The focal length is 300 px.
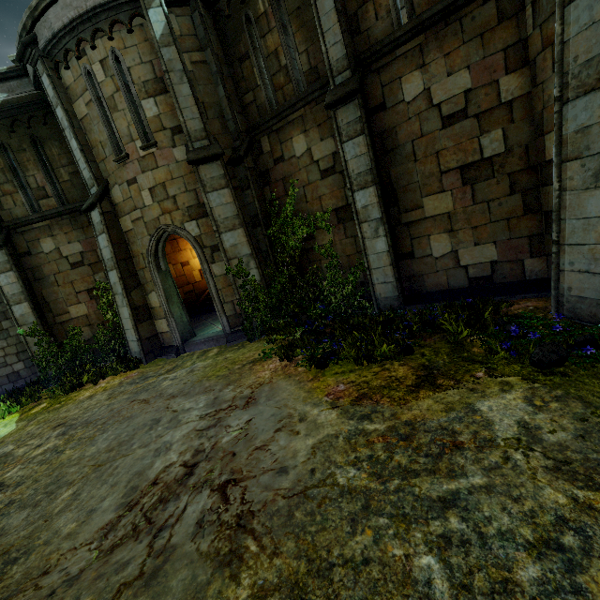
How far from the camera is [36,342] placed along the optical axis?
1048 centimetres

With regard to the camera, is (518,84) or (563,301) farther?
(518,84)

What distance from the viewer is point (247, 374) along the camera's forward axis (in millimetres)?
6469

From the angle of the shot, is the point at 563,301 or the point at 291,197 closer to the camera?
the point at 563,301

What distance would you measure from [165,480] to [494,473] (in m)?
3.84

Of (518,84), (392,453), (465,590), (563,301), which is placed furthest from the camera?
(518,84)

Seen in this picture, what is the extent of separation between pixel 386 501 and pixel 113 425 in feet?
18.5

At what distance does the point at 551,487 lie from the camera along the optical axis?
2.49 metres

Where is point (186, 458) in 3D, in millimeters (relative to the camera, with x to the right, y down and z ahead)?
(-1624, 2266, 4277)

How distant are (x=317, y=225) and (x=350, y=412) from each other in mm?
5832

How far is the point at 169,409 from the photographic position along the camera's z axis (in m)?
5.98

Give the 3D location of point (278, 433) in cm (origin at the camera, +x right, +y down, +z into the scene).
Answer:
(-29, 187, 419)

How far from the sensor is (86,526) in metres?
3.57

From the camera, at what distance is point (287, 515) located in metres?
2.94

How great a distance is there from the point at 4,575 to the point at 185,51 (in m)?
11.2

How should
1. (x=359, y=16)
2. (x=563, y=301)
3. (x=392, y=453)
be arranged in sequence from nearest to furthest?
1. (x=392, y=453)
2. (x=563, y=301)
3. (x=359, y=16)

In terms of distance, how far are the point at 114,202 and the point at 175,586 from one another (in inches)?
406

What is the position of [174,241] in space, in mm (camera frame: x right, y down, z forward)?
(-6851, -3207, 16422)

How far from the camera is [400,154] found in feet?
22.8

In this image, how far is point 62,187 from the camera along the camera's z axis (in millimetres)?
10852

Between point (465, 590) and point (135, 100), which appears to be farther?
point (135, 100)

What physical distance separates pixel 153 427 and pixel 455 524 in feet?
16.3

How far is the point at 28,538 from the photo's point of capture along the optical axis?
364cm
